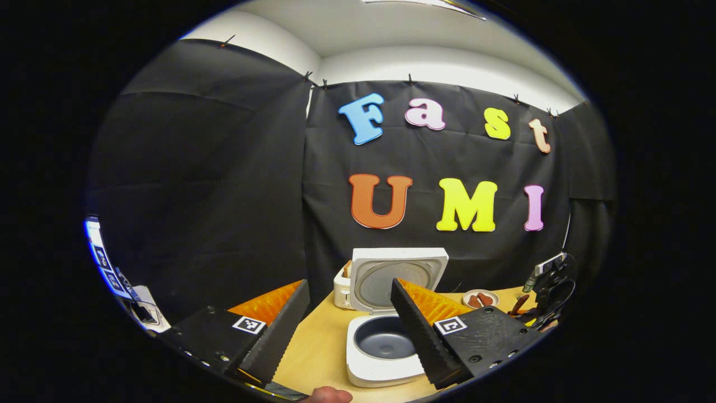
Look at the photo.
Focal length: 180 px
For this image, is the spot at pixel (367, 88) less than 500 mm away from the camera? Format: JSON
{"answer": false}
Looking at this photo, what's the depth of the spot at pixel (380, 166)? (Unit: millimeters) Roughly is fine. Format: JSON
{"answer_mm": 886}
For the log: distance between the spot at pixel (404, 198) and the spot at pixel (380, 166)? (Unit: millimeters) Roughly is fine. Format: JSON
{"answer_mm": 222}
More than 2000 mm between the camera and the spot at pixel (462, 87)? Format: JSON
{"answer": false}
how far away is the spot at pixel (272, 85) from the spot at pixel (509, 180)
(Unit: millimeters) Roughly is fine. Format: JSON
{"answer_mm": 1336}
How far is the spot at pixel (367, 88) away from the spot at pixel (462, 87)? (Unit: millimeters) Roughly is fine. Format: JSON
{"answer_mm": 624}
